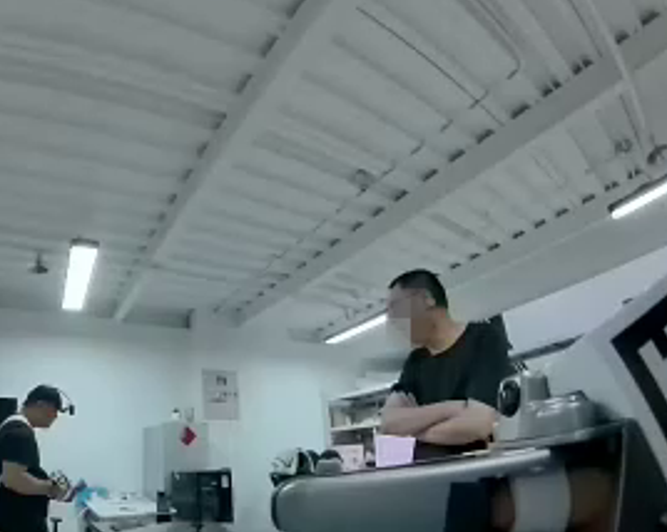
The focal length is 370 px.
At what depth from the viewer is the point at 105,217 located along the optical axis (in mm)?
2513

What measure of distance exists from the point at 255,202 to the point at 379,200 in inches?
42.47

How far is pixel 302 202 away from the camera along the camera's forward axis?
3.10m

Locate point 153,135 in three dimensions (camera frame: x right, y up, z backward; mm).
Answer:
(-1067, 867, -2160)

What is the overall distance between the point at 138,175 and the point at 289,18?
1376 mm

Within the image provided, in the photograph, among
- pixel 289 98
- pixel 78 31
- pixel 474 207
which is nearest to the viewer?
pixel 78 31

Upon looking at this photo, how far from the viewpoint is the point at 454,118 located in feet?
9.31

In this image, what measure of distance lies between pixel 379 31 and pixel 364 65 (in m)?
0.23

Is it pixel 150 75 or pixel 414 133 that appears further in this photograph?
pixel 414 133

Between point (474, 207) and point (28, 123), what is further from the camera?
point (474, 207)

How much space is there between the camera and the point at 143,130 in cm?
210.3

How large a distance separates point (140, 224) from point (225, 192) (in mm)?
737

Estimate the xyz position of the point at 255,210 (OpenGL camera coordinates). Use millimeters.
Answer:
(-602, 456, -2990)

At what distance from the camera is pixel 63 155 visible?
1975mm

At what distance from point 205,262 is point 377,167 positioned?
1.68 metres

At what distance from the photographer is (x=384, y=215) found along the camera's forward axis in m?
3.54

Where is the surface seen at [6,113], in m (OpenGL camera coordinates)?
(-1.756, 1.003, -1.584)

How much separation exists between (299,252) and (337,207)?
62.6cm

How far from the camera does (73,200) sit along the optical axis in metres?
2.27

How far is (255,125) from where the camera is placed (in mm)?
2233

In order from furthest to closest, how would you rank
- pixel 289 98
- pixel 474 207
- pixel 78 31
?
pixel 474 207
pixel 289 98
pixel 78 31

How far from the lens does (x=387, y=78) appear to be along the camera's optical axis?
7.864ft
